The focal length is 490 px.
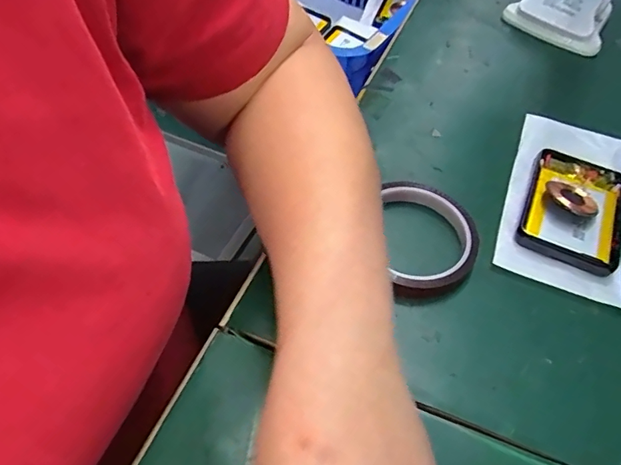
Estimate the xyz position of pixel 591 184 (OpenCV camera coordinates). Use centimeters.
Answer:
(22.2, -3.8, 37.2)

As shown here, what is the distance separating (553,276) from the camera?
331 millimetres

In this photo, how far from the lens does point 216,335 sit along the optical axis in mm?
298

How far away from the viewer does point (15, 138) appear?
0.513 feet

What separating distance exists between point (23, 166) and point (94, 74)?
0.134ft

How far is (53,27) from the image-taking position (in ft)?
0.529

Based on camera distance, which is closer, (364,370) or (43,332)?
(43,332)

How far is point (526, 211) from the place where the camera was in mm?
363

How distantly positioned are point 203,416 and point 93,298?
113 millimetres

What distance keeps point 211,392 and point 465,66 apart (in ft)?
1.280

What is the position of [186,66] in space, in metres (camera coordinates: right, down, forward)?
(-0.064, -0.087, 0.258)

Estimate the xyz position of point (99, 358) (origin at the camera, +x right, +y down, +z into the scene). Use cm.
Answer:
(-8.2, 4.9, 19.6)

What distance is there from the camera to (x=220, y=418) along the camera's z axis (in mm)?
267

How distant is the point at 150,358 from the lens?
0.228 m

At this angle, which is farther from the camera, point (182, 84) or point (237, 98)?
point (237, 98)

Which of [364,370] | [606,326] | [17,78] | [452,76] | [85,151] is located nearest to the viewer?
[17,78]

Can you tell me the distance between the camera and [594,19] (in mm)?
521

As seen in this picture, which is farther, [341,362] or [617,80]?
[617,80]

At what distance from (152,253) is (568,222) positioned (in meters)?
0.288

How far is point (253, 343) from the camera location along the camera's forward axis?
0.297m

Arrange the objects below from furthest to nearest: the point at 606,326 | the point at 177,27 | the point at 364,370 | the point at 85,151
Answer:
1. the point at 606,326
2. the point at 177,27
3. the point at 364,370
4. the point at 85,151

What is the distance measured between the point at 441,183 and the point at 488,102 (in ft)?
0.448
